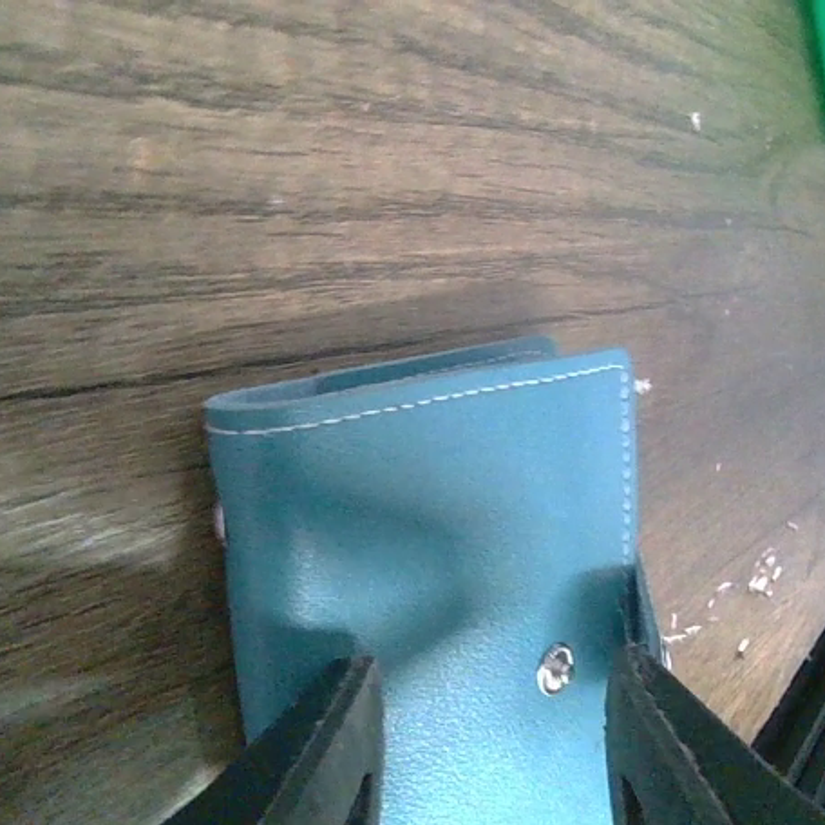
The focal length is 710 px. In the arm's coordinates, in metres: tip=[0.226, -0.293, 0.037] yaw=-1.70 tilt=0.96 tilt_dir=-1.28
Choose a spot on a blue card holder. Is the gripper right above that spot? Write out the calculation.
Blue card holder: pixel (429, 511)
Going straight down, the gripper lands at: (434, 678)
Error right in the picture ≈ 0.000 m
Error up in the picture ≈ 0.024 m
Picture right, in the arm's axes = (cos(yaw), sin(yaw)) = (cos(-1.70), sin(-1.70)) = (-0.129, -0.992)
Picture up, in the arm's axes = (-sin(yaw), cos(yaw)) = (0.992, -0.129)
Move = error right × picture right + error up × picture up = 0.000 × (-0.129, -0.992) + 0.024 × (0.992, -0.129) = (0.024, -0.003) m
Goal = tip + move = (0.226, -0.293) + (0.024, -0.003) = (0.250, -0.296) m
Distance to move = √(0.024² + (-0.003)²) = 0.024 m
Lined up (within 0.02 m)? 0.024 ≥ 0.02, so no
